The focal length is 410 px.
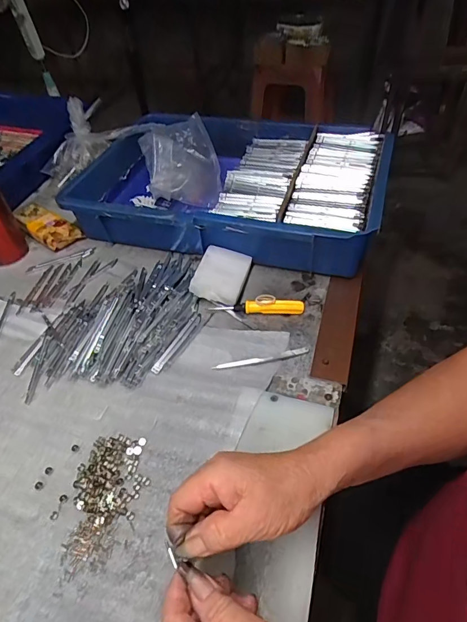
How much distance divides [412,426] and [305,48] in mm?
1491

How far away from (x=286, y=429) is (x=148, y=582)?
167 millimetres

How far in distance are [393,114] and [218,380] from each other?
5.500 ft

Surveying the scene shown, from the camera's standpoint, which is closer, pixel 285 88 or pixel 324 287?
pixel 324 287

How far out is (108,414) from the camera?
1.354 feet

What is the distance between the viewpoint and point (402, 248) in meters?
1.417

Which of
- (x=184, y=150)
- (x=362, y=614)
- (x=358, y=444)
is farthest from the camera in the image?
(x=184, y=150)

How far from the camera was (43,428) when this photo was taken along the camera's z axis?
1.335ft

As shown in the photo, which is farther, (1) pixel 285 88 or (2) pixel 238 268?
(1) pixel 285 88

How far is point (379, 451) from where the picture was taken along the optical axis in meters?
0.292

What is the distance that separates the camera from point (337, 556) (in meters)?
0.462

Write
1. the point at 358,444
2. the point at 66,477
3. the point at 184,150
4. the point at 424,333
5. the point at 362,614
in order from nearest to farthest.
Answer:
the point at 358,444, the point at 66,477, the point at 362,614, the point at 184,150, the point at 424,333

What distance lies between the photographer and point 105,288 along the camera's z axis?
54.0cm

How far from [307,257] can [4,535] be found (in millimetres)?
412

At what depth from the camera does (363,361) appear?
1151mm

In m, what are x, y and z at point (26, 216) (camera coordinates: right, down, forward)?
(-0.305, -0.139, 0.604)

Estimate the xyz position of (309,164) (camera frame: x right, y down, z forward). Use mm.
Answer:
(104, -200, 560)

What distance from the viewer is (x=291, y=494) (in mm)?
262

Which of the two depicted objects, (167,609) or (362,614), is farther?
(362,614)

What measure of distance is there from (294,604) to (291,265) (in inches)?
13.94

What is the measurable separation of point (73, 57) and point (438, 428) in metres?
2.072

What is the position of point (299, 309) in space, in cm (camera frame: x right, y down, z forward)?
(7.7, -0.2, 48.3)

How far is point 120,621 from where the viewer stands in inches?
11.81
